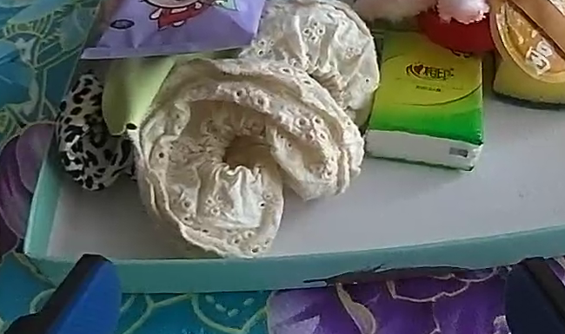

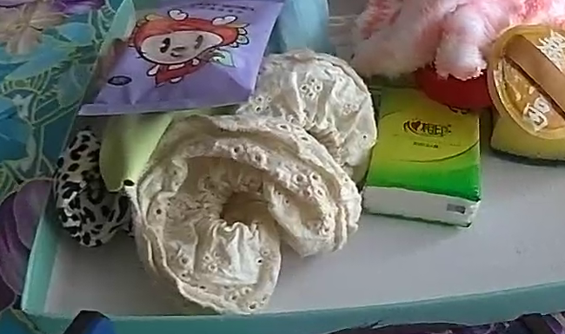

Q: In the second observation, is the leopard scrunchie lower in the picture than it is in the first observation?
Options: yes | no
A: yes
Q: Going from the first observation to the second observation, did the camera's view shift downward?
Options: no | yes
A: no
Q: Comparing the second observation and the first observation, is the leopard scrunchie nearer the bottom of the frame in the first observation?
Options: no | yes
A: no
